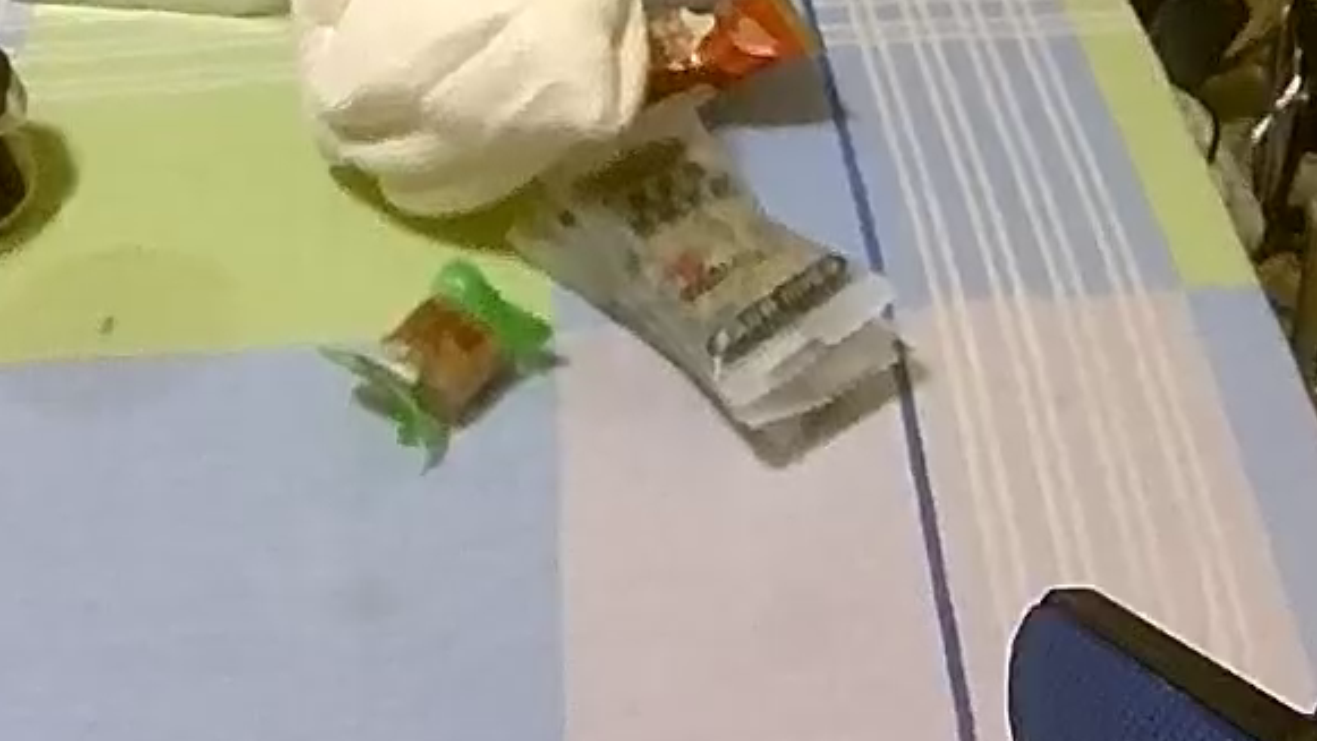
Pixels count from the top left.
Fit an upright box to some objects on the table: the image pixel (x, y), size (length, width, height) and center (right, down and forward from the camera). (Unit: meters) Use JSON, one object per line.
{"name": "clear plastic snack packet", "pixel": [663, 234], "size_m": [0.082, 0.043, 0.026], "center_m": [0.010, -0.018, 0.370]}

